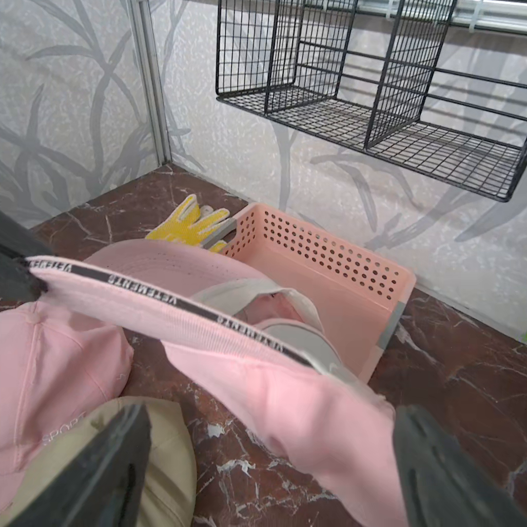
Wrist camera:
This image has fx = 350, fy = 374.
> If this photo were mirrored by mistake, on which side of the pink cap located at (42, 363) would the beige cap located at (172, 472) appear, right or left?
left
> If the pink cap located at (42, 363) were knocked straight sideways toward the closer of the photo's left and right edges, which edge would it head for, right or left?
left
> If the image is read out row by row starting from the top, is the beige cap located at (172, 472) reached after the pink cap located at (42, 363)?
yes
